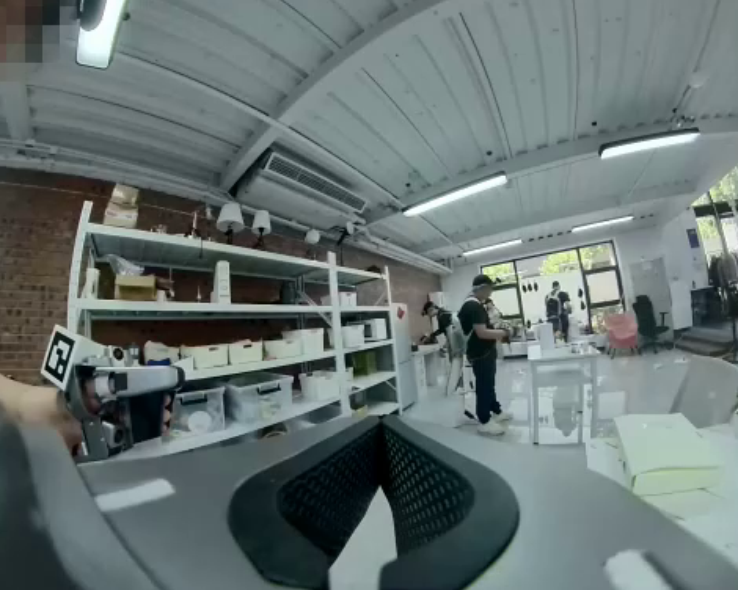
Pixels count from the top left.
Depth check: which is nearer the camera, the point at (459, 193) or the point at (225, 259)? Reply in plain English. Of the point at (225, 259) and the point at (459, 193), the one nearer the lens is the point at (225, 259).
Estimate how far the point at (344, 204) lies from the point at (300, 200) in the physical scene. Report lengths in feet. Reply in plain English. The distance from the point at (300, 200) to the point at (344, 204) is 1.6 feet.
Find the distance between the point at (343, 341) and the camera. Report lengths in feet. Reply in plain English. Relative to the camera, the point at (343, 341) sits at a depth of 7.8 feet.
